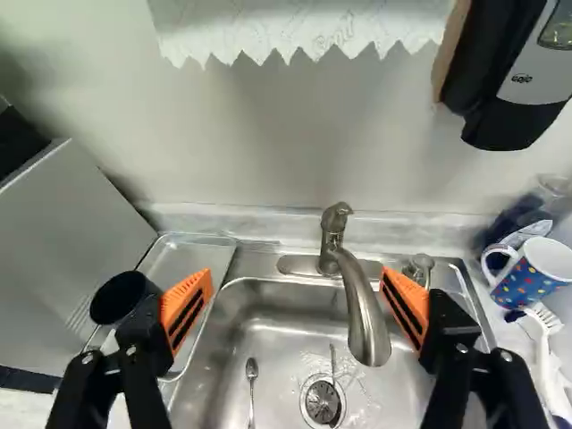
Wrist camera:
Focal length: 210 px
(1) Identify whichever of the faucet located at (362, 309) and the point at (60, 207) lies farther from the camera.
Solution: The point at (60, 207)
(2) The spoon located at (251, 377): more than 30 cm from the lens or not? (Y/N)
Solution: Y
(3) Tell me which of the point at (317, 236) and the point at (171, 51) sits nearer to the lens.
Solution: The point at (171, 51)
(4) How far off is the drain located at (322, 403) from whoever took this picture in centimetres?
Solution: Approximately 52 cm
(5) Need depth of the point at (155, 359) from the camera. (in centimetres)
Solution: Approximately 11 cm
(6) Camera distance of the point at (368, 277) in centimetres?
Solution: Approximately 49 cm
(7) How much distance separates the camera from the point at (276, 129) in centimetres?
Solution: Approximately 39 cm
(8) Quick one: depth of the point at (427, 77) in centimetres?
Solution: Approximately 30 cm
